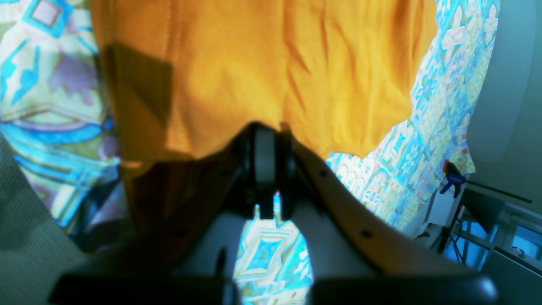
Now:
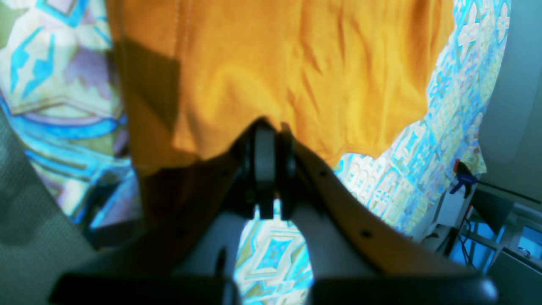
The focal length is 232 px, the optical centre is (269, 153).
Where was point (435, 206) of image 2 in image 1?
[426, 205]
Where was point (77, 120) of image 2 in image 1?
[61, 126]
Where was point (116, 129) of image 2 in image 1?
[100, 134]
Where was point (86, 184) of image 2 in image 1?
[72, 188]
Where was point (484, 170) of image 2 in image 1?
[473, 170]
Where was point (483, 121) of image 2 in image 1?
[471, 122]
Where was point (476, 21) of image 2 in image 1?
[461, 24]
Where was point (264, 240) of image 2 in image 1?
[254, 241]
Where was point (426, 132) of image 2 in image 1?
[414, 133]
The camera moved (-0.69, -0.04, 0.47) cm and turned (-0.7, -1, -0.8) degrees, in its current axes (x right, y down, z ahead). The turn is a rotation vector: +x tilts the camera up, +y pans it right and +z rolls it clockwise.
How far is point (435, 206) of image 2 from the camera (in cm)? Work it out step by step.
Match in image 1: (426, 205)
Lens distortion: small
Corrected for the turn = (426, 205) rotated by (0.7, 1, 0.8) degrees = (431, 205)
Shift in x = 431 - 435 = -4 px, too small to triangulate
Depth by eye ~ 61.5 cm
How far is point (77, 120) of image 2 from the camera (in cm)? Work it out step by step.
Match in image 1: (61, 126)
Lens distortion: small
Corrected for the turn = (61, 126) rotated by (0.7, 1, 0.8) degrees = (68, 121)
Shift in x = 68 - 77 = -9 px, too small to triangulate
Depth by eye ~ 8.2 cm
